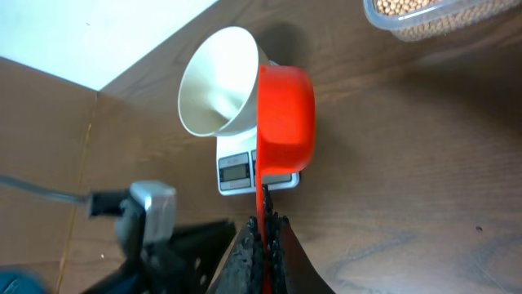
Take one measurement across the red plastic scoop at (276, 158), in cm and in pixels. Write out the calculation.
Physical size ≈ 2.1 cm
Edge pixels: (256, 158), (310, 159)
Size in pixels = √((310 - 256)² + (159 - 158)²) = 54 px
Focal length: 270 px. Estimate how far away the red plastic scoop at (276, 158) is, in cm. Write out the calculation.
Depth = focal length · physical size / size in pixels = 270 · 2.1 / 54 = 10.5 cm
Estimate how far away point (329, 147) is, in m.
0.360
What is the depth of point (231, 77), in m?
0.454
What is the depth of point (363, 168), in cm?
32.5
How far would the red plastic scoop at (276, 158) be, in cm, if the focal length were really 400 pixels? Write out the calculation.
Depth = focal length · physical size / size in pixels = 400 · 2.1 / 54 = 15.6 cm
